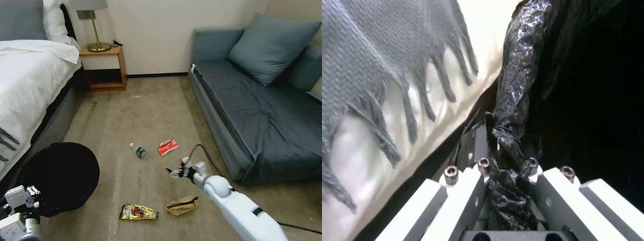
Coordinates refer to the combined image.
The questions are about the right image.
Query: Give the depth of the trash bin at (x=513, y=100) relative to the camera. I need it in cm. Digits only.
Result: 12.1
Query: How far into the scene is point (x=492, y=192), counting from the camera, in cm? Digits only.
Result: 10.1
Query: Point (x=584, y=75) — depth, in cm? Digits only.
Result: 18.7
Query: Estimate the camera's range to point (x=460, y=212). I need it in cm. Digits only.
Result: 7.2
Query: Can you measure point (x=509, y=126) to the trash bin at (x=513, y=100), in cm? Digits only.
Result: 1.5
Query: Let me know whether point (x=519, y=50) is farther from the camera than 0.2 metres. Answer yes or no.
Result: No
